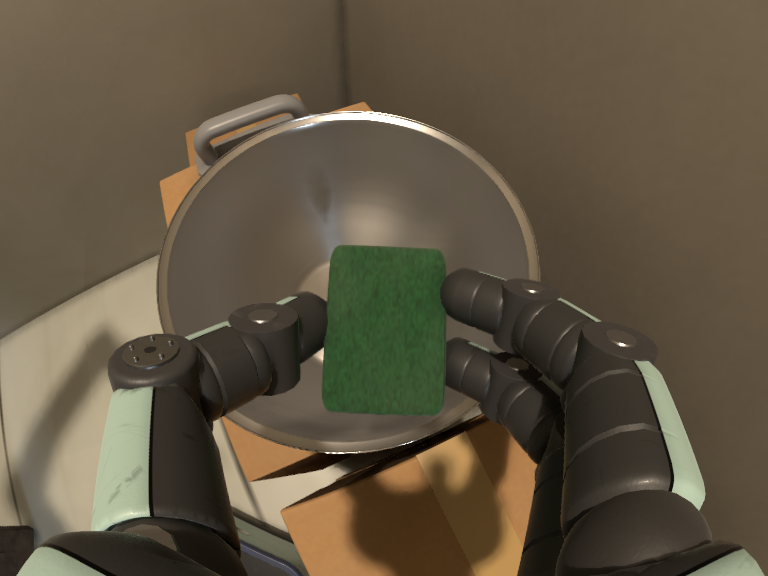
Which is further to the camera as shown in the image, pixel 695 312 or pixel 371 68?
pixel 371 68

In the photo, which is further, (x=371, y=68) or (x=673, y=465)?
(x=371, y=68)

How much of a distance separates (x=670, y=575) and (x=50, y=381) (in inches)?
62.04

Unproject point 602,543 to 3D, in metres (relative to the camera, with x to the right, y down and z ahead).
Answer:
(0.029, 0.034, 0.036)

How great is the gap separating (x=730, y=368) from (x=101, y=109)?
1204mm

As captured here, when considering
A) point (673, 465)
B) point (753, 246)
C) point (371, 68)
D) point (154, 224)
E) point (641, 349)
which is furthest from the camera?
point (154, 224)

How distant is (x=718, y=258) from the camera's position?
24.2 centimetres

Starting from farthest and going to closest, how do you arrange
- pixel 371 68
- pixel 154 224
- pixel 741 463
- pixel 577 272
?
pixel 154 224, pixel 371 68, pixel 577 272, pixel 741 463

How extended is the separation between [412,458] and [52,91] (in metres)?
1.006

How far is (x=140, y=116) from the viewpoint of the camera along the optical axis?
751 mm

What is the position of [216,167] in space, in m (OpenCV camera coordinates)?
(-0.132, -0.095, 0.270)

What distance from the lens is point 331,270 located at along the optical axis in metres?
0.146

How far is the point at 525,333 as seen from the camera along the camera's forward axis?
0.369 feet

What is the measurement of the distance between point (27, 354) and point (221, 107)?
1.206 meters

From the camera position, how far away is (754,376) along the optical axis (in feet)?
0.738

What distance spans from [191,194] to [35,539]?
4.898 feet

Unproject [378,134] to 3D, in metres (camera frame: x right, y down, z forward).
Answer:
(-0.005, -0.131, 0.307)

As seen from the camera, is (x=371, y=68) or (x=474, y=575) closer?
(x=474, y=575)

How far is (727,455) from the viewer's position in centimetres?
26.5

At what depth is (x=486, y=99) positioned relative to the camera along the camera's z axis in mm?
470

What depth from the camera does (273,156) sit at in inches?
11.89

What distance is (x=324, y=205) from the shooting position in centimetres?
35.5
